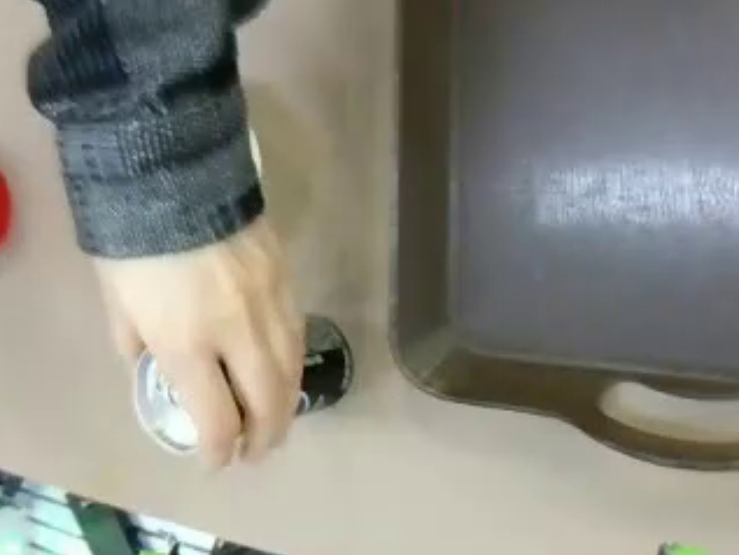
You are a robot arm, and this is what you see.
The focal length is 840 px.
> need distance the spot at pixel (236, 490) to the spot at pixel (332, 329)
(A) 0.06m (B) 0.03m (C) 0.13m
(C)
> For this image, determine the depth of the spot at pixel (52, 222).
(A) 0.56m (B) 0.85m
(A)
> Along the viewing direction, how far away is the spot at pixel (332, 329)?
(A) 0.22m (B) 0.88m (C) 0.44m (D) 1.75m
(C)
> Looking at this photo, what's the depth of the spot at pixel (723, 262)?
(A) 0.35m (B) 0.23m
(A)
> Depth estimate for the spot at pixel (658, 110), please.
(A) 0.64m (B) 0.36m (C) 1.15m (D) 2.07m
(B)
> How far off is the spot at pixel (236, 490) from whoever took this picture?
(A) 0.76m (B) 1.18m (C) 1.83m (D) 0.49m
(D)
